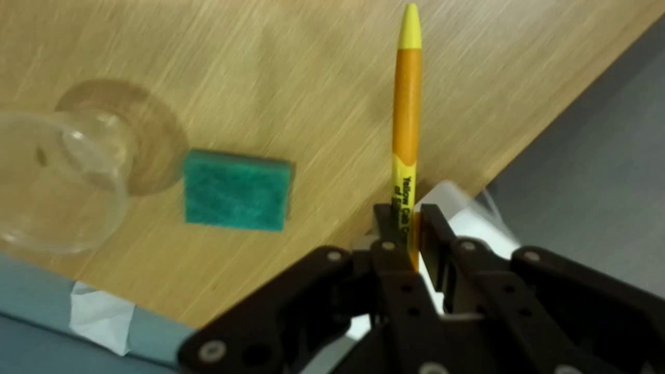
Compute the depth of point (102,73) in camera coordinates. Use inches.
10.6
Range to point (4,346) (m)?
0.641
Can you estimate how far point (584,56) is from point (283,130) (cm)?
23.6
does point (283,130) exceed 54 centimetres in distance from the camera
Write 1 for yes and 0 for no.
0
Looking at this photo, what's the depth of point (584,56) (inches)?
11.4
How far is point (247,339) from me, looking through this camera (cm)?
8.6
